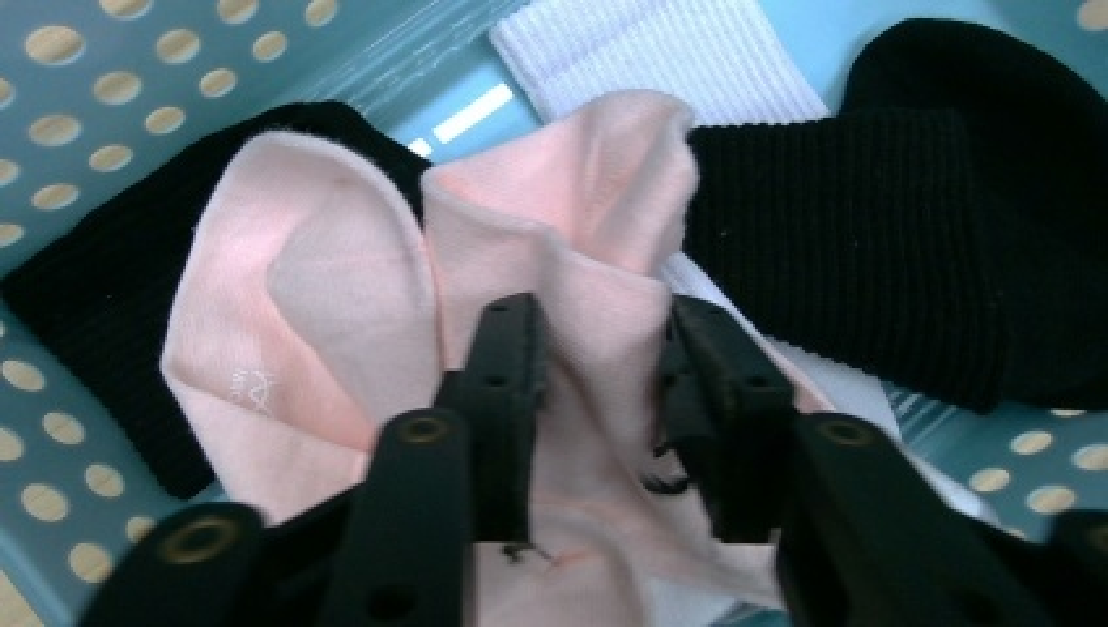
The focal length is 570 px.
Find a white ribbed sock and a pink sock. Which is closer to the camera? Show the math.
White ribbed sock: at (654, 50), depth: about 15.6 cm
Pink sock: at (325, 301), depth: about 10.4 cm
Compare the depths: 10.4 < 15.6
Answer: pink sock
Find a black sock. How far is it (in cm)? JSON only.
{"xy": [847, 223], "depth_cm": 12.6}
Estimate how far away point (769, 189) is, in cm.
12.9
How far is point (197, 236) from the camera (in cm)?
12.7
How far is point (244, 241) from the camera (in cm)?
11.6
